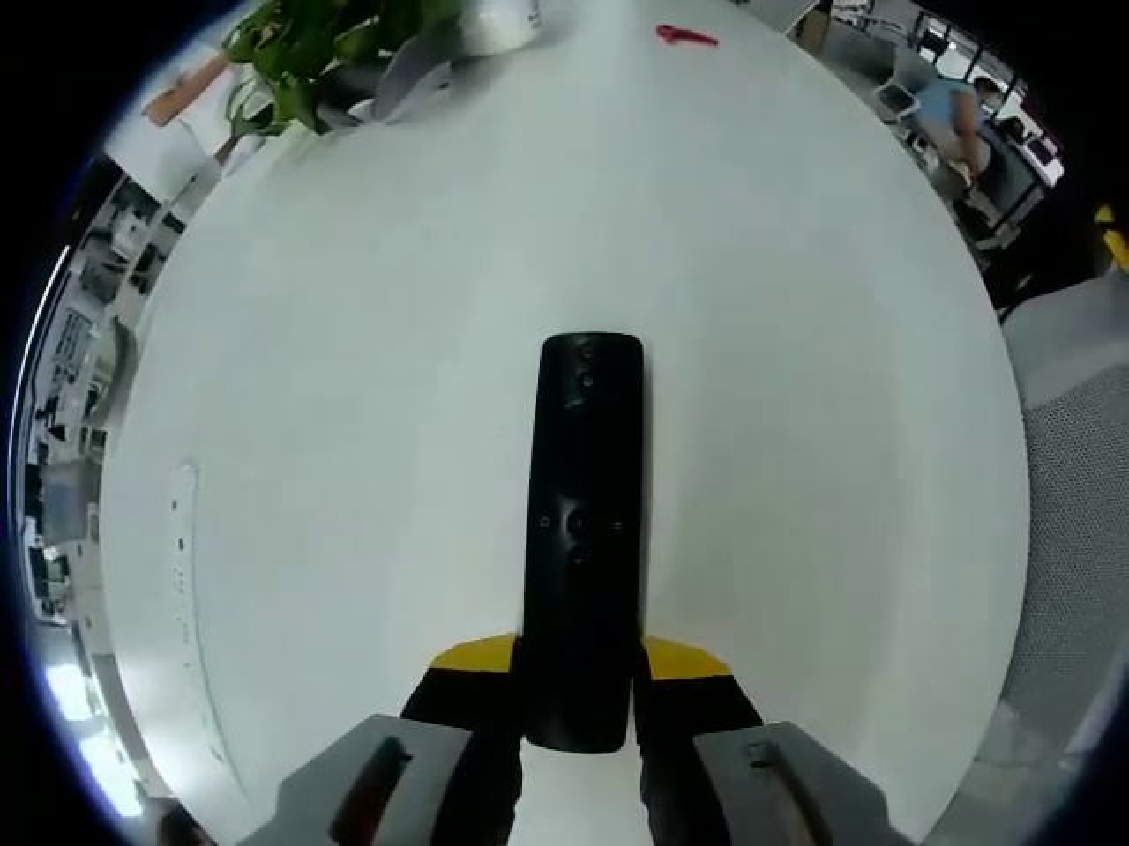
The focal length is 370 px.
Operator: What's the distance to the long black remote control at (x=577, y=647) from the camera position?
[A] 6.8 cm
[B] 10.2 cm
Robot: [B] 10.2 cm
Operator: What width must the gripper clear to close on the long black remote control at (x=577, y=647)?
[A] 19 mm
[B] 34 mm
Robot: [B] 34 mm
